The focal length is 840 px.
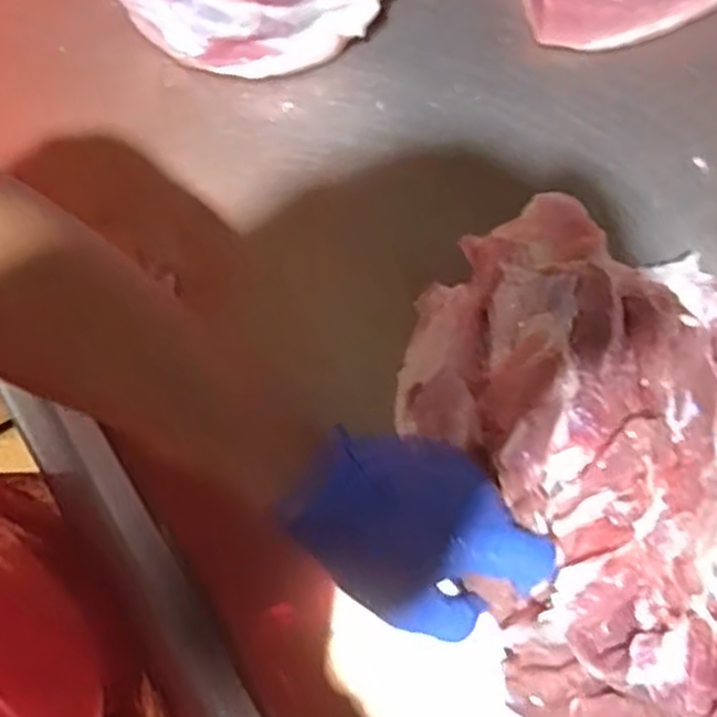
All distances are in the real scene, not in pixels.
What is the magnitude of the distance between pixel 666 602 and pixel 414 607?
13.2cm

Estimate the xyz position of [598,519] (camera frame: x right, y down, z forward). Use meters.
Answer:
(0.123, 0.082, 0.434)

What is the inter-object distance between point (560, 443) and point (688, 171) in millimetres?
250

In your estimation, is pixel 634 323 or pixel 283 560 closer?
pixel 634 323

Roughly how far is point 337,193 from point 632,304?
0.212m

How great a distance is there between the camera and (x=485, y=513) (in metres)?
0.414

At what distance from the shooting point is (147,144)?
1.893 feet

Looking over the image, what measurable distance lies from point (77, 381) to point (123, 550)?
203 mm

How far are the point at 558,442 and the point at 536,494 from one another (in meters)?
0.030

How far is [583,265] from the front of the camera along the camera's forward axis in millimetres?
451

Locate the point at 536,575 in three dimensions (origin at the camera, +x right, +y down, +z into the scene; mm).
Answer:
(88, 105, 418)

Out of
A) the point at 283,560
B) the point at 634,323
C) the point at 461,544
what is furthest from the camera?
the point at 283,560

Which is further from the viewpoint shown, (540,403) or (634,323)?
(634,323)

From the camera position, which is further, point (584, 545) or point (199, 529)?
point (199, 529)

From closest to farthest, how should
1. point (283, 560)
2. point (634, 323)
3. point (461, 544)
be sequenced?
point (461, 544) < point (634, 323) < point (283, 560)

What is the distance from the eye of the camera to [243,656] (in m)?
0.543

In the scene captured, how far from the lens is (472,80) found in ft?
1.886

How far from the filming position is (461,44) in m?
0.579

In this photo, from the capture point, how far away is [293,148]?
571 millimetres

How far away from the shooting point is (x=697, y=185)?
0.563 metres

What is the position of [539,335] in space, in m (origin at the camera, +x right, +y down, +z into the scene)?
(0.095, -0.012, 0.434)

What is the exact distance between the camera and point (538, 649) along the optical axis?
480 millimetres

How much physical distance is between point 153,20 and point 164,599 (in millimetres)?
377
